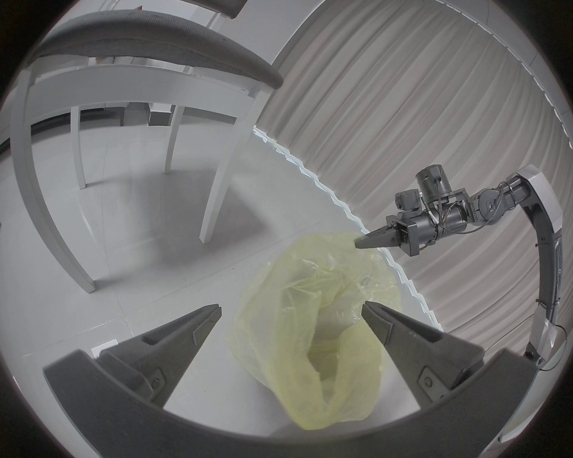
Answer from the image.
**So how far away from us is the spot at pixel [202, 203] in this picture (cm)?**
Around 51.4 cm

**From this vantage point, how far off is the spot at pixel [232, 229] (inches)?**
Around 20.4 in

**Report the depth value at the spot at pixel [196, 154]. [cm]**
Around 69.6 cm

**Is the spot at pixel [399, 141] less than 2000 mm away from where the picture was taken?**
Yes

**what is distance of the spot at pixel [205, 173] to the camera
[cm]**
Around 63.8 cm

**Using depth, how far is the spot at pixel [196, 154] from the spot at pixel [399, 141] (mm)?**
Around 1424 mm

